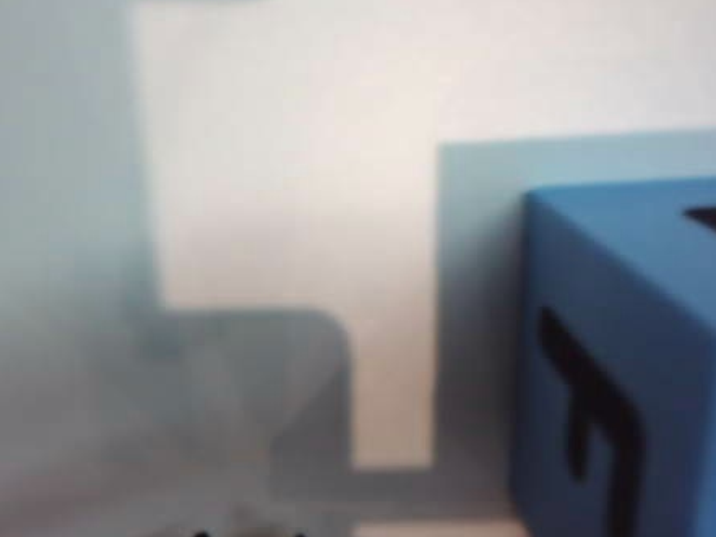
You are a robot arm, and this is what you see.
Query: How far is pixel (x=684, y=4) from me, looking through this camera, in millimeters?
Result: approximately 95 mm
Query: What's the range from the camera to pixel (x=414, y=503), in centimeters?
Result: approximately 12 cm
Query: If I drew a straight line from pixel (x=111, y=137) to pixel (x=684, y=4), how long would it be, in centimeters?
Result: approximately 7 cm
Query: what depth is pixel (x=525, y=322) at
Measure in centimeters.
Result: approximately 10 cm
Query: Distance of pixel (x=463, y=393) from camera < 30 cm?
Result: yes
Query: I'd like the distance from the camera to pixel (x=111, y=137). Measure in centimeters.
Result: approximately 9 cm
